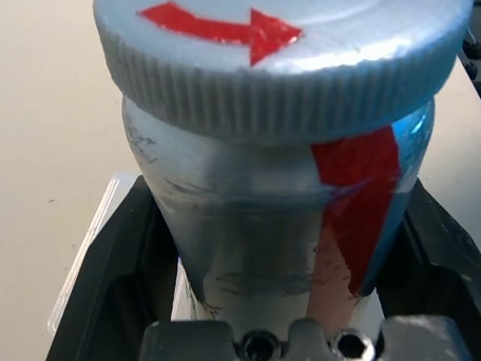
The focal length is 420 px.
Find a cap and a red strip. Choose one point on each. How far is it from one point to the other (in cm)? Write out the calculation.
Cap: at (306, 27), depth ≈ 5.8 cm
Red strip: at (360, 165), depth ≈ 6.5 cm
Gap in the image plane ≈ 2.1 cm
Depth gap = 6.5 - 5.8 = 0.7 cm
Total distance = √(gap in the image plane² + depth gap²) = √(2.1² + 0.7²) = 2.2 cm
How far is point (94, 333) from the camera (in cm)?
7.5
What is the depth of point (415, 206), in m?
0.098
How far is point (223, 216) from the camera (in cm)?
7.2
